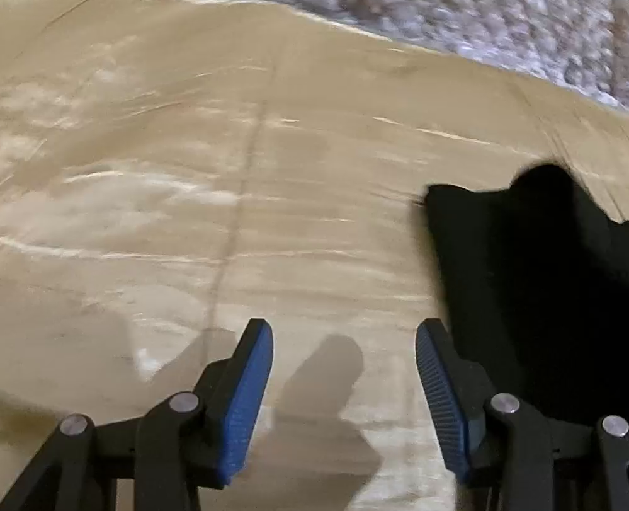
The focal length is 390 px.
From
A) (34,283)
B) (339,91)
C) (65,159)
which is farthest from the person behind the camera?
(339,91)

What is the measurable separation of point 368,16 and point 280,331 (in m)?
0.390

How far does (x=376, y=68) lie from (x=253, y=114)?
14.3cm

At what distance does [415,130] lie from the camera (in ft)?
0.851

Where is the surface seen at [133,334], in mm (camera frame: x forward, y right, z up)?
(141, -72, -32)

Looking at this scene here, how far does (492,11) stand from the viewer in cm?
38.3

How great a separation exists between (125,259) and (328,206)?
10.3 centimetres

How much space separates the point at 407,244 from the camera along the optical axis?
0.191 meters

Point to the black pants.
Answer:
[568, 292]

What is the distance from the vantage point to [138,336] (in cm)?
14.0

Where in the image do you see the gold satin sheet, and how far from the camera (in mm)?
(96,197), 173 mm

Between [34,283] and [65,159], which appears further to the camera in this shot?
[65,159]

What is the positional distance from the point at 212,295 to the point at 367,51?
0.284 metres

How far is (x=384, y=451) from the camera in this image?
130 mm

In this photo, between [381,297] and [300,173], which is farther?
[300,173]

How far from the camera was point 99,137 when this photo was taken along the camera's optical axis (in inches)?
7.90

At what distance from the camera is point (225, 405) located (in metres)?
0.080

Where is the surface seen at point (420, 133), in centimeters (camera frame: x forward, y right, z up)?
(25.8, 7.5, 8.6)

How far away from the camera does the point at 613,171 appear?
29.4 cm
